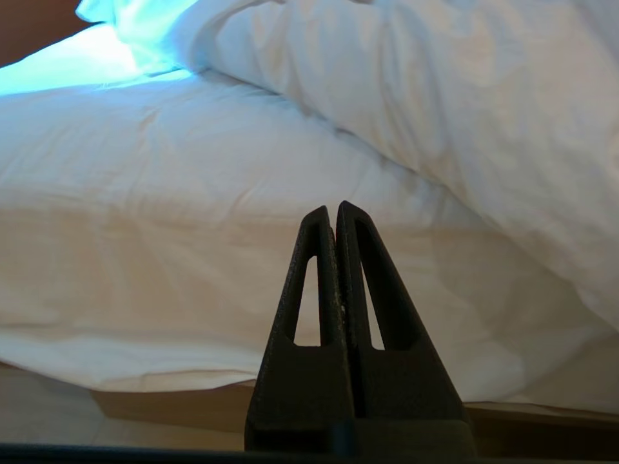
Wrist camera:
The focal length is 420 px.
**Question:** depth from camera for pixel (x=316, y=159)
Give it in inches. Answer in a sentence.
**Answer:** Its depth is about 15.9 inches.

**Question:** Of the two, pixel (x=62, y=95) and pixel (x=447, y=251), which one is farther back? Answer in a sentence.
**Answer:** Pixel (x=62, y=95) is deeper.

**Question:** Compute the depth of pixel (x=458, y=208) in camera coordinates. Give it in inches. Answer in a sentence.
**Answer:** That's 14.5 inches.

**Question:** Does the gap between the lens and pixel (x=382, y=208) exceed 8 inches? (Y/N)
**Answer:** Y

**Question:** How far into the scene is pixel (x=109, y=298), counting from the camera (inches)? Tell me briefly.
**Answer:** Estimated at 18.7 inches.

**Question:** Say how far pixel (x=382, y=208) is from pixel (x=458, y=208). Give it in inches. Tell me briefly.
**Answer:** Roughly 2.6 inches in a straight line.

